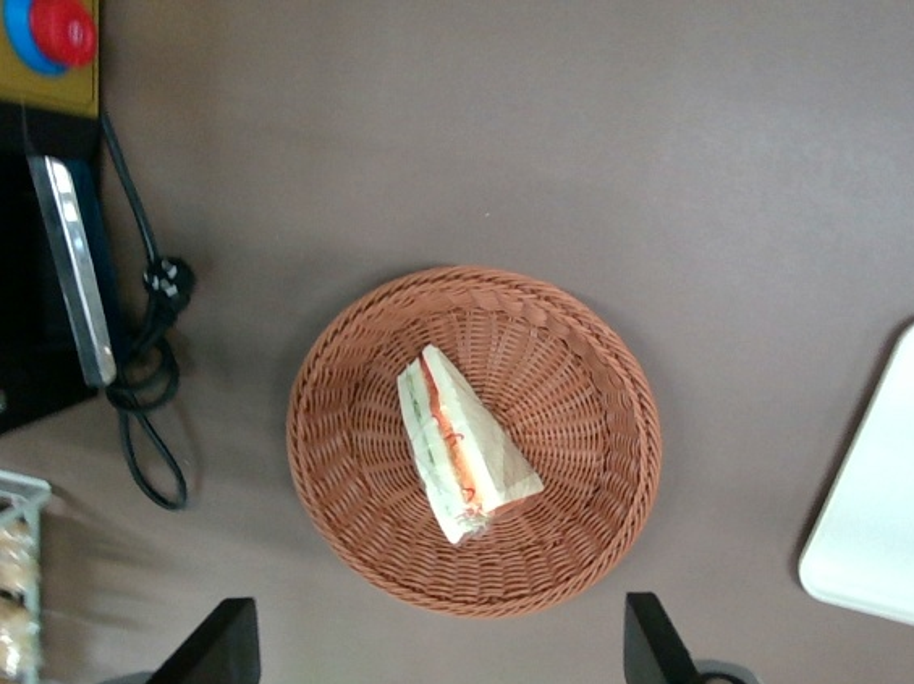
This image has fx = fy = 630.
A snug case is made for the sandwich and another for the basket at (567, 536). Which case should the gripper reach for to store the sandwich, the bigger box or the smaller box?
the smaller box

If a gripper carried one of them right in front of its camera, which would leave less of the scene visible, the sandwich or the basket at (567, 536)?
the basket

